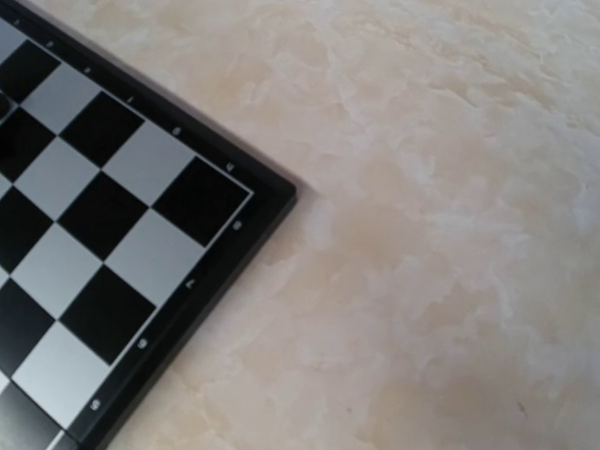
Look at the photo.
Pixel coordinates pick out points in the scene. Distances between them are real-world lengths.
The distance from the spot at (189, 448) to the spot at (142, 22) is 0.228 m.
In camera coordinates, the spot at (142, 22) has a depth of 0.275 m.
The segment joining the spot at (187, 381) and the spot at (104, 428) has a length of 0.040 m.
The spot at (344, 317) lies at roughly 0.222 m from the camera.
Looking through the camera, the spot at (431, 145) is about 0.252 m away.
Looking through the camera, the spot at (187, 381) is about 0.211 m away.
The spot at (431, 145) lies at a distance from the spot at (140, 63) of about 0.162 m.
